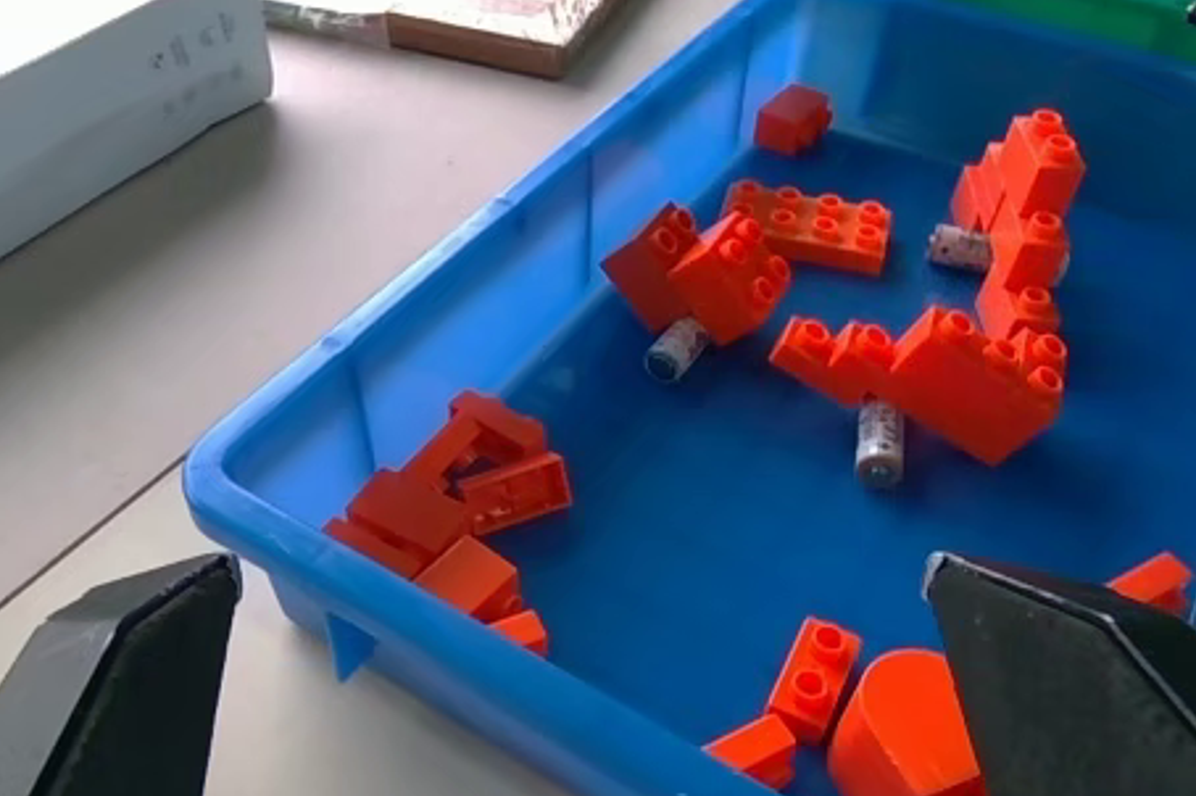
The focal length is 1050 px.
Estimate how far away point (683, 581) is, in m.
0.28
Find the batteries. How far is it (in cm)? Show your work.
Pixel: (883, 444)
Edges: (876, 489), (882, 405)
Size in pixels = sqrt((882 - 876)^2 + (489 - 405)^2) = 84 px
Physical size ≈ 2.5 cm
Depth = focal length * physical size / size in pixels = 1050 * 2.5 / 84 = 31.2 cm
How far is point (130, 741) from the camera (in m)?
0.07
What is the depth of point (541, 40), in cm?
44.4
